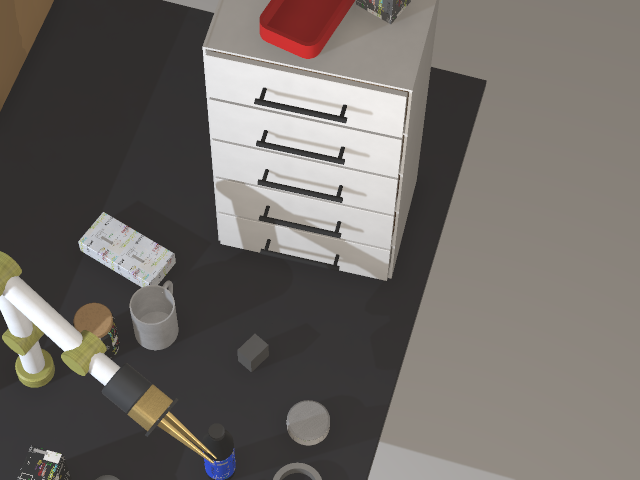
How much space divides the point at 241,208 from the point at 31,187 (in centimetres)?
51.4

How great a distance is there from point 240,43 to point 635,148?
2.072 meters

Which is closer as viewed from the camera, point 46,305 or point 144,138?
point 46,305

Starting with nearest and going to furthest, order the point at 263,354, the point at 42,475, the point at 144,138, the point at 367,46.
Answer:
the point at 367,46 < the point at 42,475 < the point at 263,354 < the point at 144,138

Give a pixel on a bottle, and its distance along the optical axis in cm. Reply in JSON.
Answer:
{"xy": [221, 452], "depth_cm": 294.2}

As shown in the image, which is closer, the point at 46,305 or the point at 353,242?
the point at 46,305

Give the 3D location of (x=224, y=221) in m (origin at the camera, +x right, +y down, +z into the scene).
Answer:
(-0.196, -0.038, 3.232)

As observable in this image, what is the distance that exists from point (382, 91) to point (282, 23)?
22.1cm

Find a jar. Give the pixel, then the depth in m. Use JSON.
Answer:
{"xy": [99, 325], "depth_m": 3.096}

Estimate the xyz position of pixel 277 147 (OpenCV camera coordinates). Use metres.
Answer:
(-0.078, -0.169, 2.882)

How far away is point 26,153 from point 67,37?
0.321 m

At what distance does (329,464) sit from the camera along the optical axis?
10.114ft

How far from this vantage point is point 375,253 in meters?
3.193

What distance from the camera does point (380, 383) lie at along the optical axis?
10.403 ft

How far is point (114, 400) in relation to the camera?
9.403 ft

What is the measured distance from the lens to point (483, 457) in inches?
159.74

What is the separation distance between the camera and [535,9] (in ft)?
15.701

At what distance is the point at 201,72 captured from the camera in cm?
354.7

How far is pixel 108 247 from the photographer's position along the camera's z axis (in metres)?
3.273
